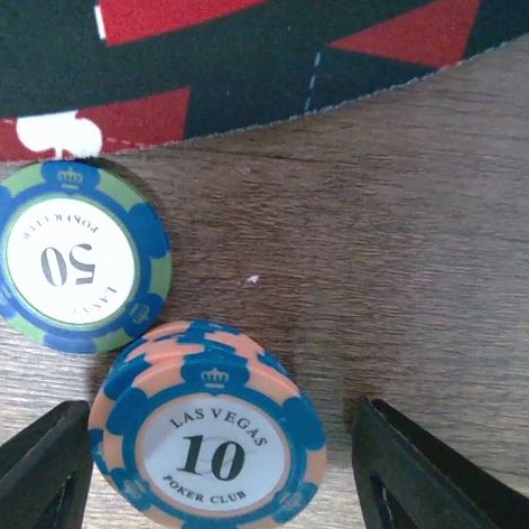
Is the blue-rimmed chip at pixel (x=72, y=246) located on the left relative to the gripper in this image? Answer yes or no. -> yes
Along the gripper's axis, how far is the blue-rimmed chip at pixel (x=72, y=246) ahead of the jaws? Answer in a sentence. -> Projected onto the approach axis, the distance from the fingertips to the blue-rimmed chip at pixel (x=72, y=246) comes to 0.6 cm.
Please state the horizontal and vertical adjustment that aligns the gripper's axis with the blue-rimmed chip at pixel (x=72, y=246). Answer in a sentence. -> To center the blue-rimmed chip at pixel (x=72, y=246) on the tool axis, the gripper moves 2.9 cm to the left and 4.0 cm up.
